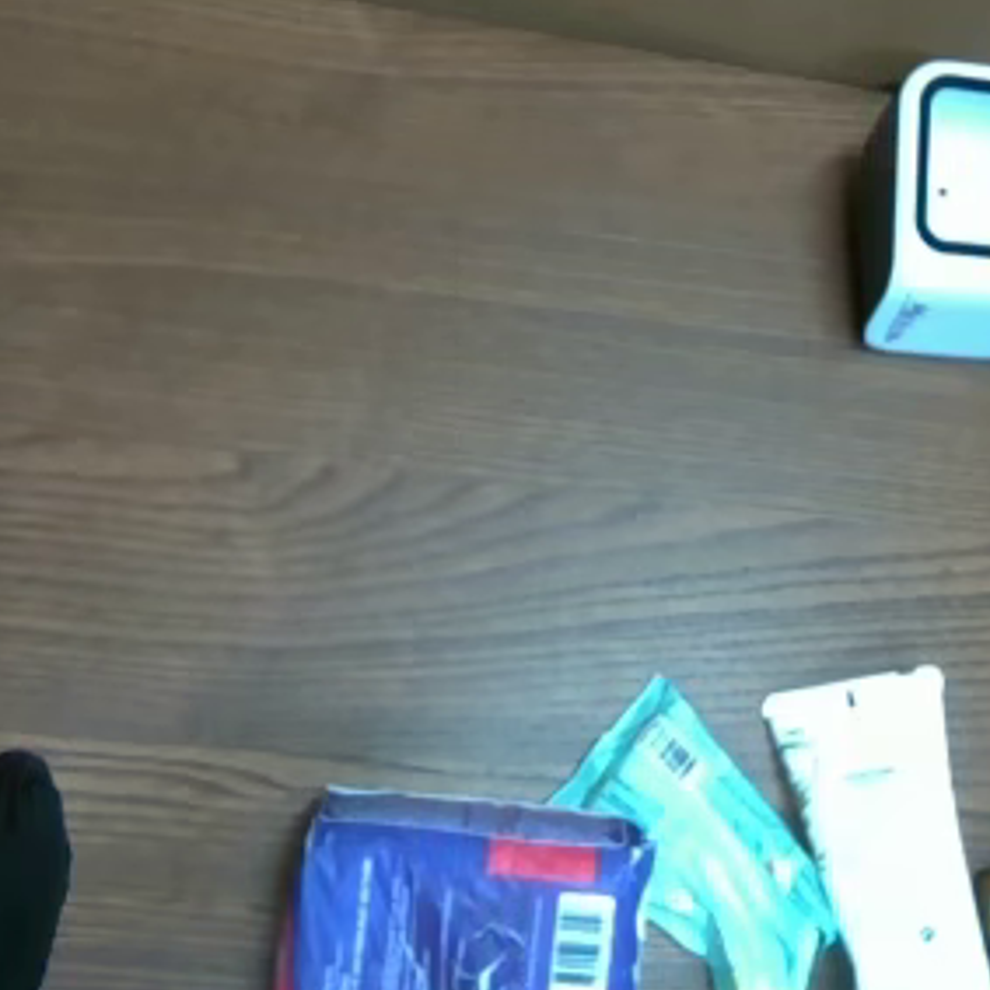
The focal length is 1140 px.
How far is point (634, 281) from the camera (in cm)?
56.2
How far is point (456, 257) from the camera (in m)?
0.547
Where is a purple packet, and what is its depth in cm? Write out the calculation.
Position in the image: (463, 935)
Edges: (291, 914), (636, 937)
Span in the image = √((636 − 291)² + (937 − 914)²) = 346 px
Real span ≈ 11.6 cm
Depth = focal length × real span / span in the image = 1140 × 11.6 / 346 = 38.2 cm
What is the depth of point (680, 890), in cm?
43.7
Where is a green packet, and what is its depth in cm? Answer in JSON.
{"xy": [743, 904], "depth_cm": 43.3}
